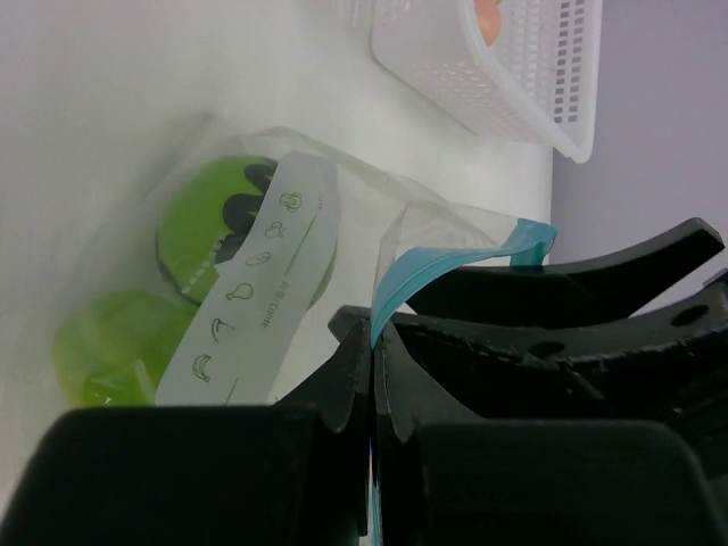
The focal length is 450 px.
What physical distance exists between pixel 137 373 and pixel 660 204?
648 millimetres

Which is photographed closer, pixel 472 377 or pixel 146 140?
pixel 472 377

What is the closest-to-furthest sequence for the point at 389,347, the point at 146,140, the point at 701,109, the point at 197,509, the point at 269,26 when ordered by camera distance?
the point at 197,509
the point at 389,347
the point at 146,140
the point at 269,26
the point at 701,109

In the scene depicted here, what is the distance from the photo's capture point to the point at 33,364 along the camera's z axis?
18.3 cm

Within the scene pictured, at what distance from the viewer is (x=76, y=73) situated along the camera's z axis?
0.19m

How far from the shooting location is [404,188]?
0.37 m

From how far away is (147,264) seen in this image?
0.22 metres

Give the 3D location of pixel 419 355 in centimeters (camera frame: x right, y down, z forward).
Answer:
(1.5, 2.5, 13.8)

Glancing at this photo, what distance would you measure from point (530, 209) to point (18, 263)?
55.0cm

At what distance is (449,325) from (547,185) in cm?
56.8

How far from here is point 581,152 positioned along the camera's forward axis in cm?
40.4

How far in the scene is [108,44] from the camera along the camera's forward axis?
0.660ft

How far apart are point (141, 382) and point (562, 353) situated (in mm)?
156

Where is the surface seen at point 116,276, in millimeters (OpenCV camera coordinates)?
(-119, 2, 207)

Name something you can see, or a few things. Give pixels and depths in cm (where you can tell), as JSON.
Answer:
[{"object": "green ball", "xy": [217, 222]}, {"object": "blue zip strip", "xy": [393, 290], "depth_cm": 13.0}]

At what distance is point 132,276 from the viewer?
212 millimetres

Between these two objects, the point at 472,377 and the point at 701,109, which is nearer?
the point at 472,377

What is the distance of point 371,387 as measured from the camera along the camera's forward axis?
0.09 meters
